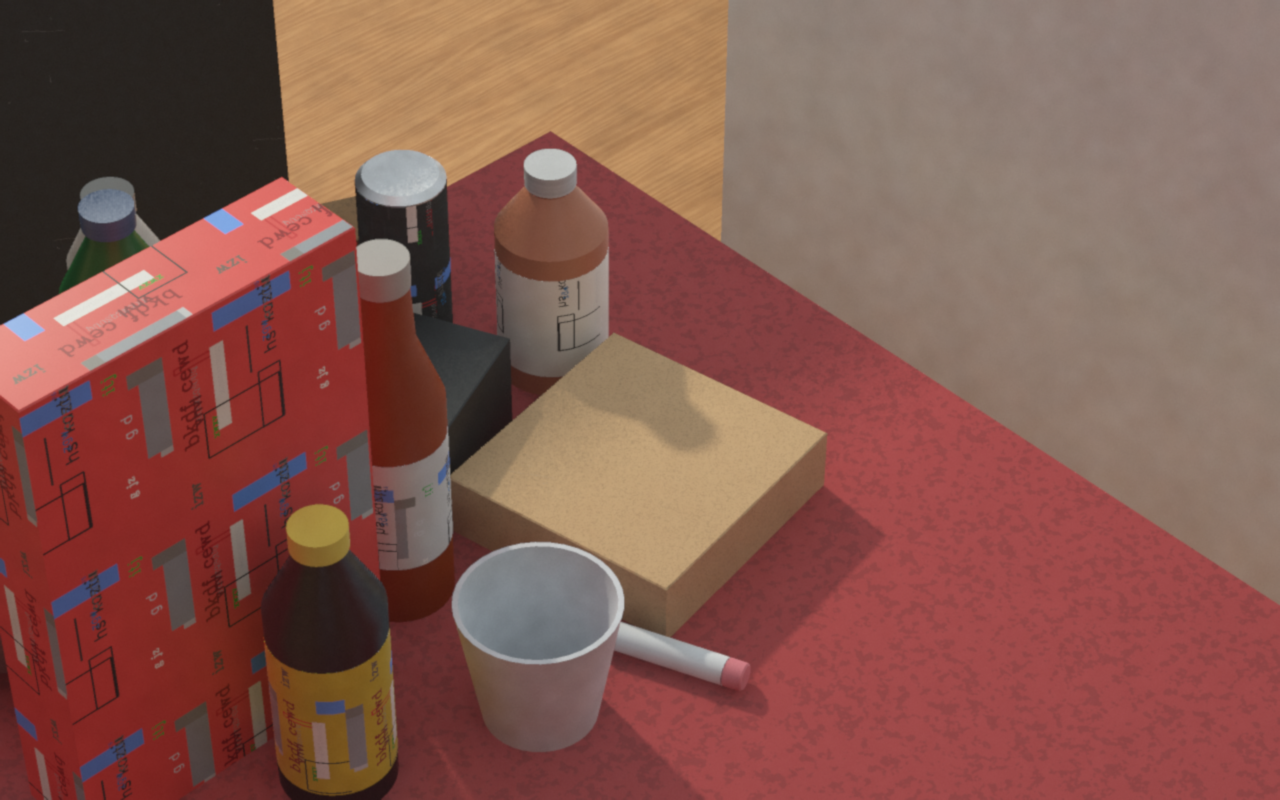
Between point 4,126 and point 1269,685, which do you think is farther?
point 4,126

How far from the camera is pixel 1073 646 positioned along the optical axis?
1625 mm

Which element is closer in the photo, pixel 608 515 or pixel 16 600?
pixel 16 600

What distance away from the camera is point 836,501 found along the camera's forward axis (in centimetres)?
171.1

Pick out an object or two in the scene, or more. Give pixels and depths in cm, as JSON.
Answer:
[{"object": "box", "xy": [173, 490], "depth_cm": 141.4}]

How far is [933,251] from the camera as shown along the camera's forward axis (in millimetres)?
2024

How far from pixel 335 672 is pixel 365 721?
4.3 cm

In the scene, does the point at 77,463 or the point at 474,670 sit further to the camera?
the point at 474,670

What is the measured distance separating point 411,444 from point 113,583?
0.200 metres

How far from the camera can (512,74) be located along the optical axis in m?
3.133

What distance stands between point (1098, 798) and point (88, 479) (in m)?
0.547

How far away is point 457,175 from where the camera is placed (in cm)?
300.0

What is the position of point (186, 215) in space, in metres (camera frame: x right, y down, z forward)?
(-0.342, -0.139, 2.249)

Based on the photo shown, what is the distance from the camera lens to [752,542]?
166.8cm

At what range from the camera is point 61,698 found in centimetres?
144.0

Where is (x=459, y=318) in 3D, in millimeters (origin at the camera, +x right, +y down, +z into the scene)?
(-111, -50, 1833)

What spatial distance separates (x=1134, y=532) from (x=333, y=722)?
0.488 meters

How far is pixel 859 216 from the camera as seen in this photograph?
206.8 cm
